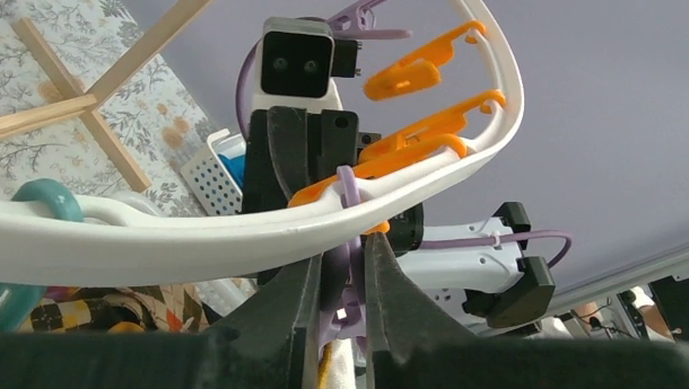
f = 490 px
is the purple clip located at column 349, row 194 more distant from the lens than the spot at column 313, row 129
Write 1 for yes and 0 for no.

0

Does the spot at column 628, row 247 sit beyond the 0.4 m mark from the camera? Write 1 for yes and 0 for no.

1

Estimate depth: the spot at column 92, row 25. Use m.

It's 0.748 m away.

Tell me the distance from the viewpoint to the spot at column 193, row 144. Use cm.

81.4 cm from the camera.

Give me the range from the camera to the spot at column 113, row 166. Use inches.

26.2 in, roughly.

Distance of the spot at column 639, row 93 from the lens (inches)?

Depth: 28.8 in.

